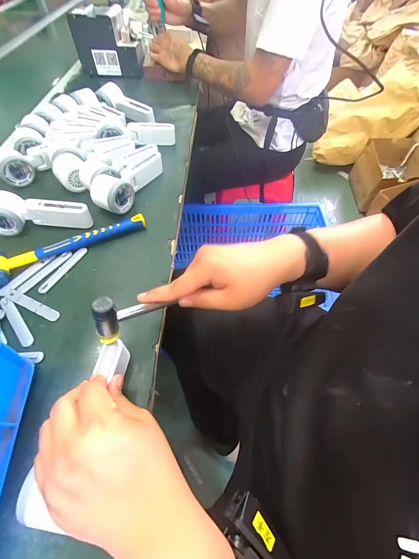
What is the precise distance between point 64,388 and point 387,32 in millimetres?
2942

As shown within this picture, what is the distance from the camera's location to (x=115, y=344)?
0.302 meters

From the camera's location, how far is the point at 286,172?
96.0 centimetres

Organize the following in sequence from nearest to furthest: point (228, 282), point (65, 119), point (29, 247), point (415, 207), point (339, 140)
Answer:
point (228, 282) < point (415, 207) < point (29, 247) < point (65, 119) < point (339, 140)

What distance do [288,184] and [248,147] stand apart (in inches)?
9.88

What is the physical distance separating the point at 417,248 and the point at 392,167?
181.1 cm

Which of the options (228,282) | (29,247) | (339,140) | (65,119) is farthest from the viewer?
(339,140)

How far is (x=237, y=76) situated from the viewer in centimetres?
65.0

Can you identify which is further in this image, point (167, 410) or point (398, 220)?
point (167, 410)

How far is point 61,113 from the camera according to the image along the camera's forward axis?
1.941 ft

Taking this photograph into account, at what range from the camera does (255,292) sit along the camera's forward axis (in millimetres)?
292

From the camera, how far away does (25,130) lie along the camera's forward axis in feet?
1.706

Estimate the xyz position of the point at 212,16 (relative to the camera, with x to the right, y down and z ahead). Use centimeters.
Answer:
(1.1, -83.4, 81.8)

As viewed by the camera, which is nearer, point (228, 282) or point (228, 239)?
point (228, 282)

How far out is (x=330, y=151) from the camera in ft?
5.246

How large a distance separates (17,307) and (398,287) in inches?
18.29

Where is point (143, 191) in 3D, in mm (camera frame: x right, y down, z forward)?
(-131, -175, 511)

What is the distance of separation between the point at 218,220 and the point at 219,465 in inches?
35.54

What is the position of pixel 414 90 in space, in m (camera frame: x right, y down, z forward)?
(1.146, -1.056, 1.439)

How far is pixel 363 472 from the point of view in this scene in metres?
0.199

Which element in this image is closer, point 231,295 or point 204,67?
point 231,295

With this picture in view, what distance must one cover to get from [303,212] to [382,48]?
2005 mm

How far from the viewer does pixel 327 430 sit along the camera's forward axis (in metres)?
0.251
